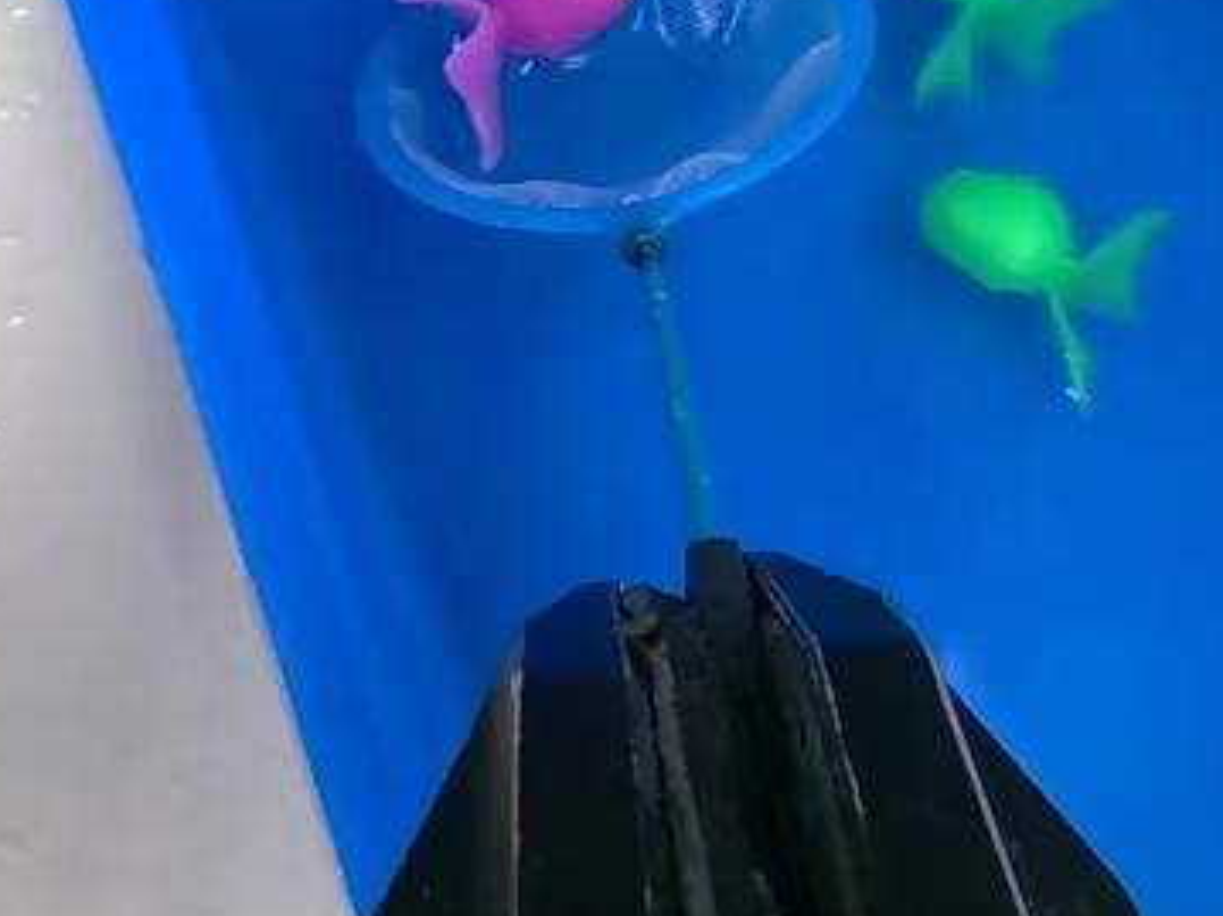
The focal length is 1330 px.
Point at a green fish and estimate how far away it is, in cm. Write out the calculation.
Location: (996, 229)
Opposite edges: (925, 231), (1131, 312)
Apparent size = √((1131 − 925)² + (312 − 231)²) = 221 px
True size ≈ 3.3 cm
Distance from the camera = focal length × true size / apparent size = 1330 × 3.3 / 221 = 19.9 cm
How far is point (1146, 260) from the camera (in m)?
0.193
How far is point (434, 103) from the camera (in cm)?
18.1
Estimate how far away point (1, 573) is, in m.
0.203
